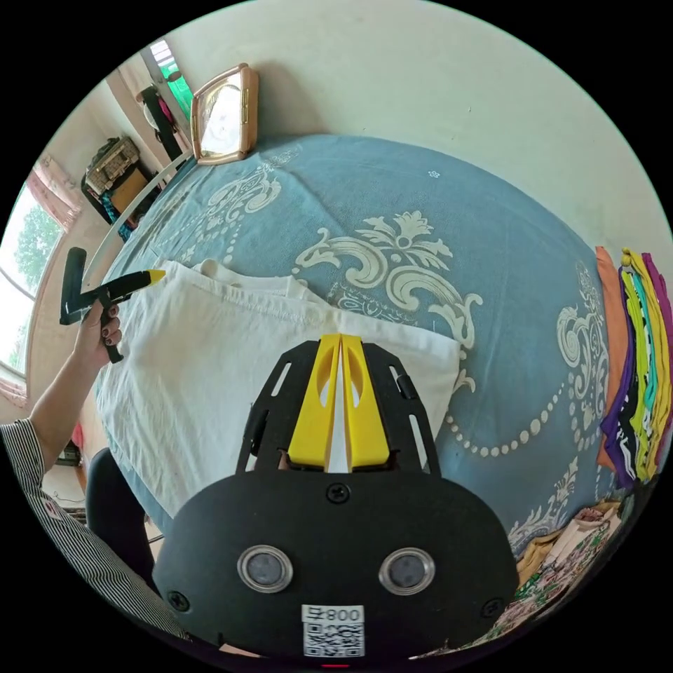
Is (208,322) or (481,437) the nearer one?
(481,437)

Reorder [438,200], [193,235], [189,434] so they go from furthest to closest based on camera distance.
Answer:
[193,235], [438,200], [189,434]

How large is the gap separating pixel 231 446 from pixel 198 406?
9.8 centimetres

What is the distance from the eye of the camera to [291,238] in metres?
0.353

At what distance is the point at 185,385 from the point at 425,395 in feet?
1.337

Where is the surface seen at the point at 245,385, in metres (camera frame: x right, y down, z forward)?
(-0.147, 0.069, 0.282)

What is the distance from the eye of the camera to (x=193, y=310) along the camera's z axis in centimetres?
33.8

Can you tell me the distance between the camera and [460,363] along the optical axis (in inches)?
9.83

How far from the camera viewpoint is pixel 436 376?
243 mm

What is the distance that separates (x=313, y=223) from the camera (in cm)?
35.3

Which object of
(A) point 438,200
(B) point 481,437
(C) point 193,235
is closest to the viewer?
(B) point 481,437

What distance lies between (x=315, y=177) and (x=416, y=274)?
377mm

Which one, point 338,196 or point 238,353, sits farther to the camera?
point 338,196

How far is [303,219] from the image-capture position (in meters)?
0.361

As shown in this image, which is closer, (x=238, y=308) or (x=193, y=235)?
(x=238, y=308)

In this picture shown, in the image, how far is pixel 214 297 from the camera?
33.7cm

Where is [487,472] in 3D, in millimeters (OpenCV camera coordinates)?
(215, 190, 197)

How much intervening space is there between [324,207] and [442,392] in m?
0.412

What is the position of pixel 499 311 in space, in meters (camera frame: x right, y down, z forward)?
(0.262, -0.048, 0.256)

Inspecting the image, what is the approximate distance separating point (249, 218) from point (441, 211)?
43.7 centimetres

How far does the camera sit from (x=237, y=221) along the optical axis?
0.403m

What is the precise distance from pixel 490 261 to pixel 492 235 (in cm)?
7.8

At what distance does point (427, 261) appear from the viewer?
296 mm
